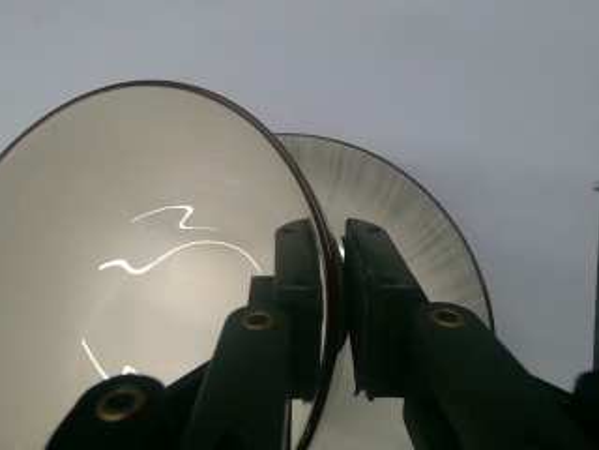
> Is pixel x=461, y=42 less than 30 cm out from the lens? Return a boolean.
true
> Which is nearer to us in this shot, pixel x=47, y=162 or pixel x=416, y=70?
pixel x=47, y=162
> How far is pixel x=482, y=109 from pixel x=47, y=162?
about 20.8 cm
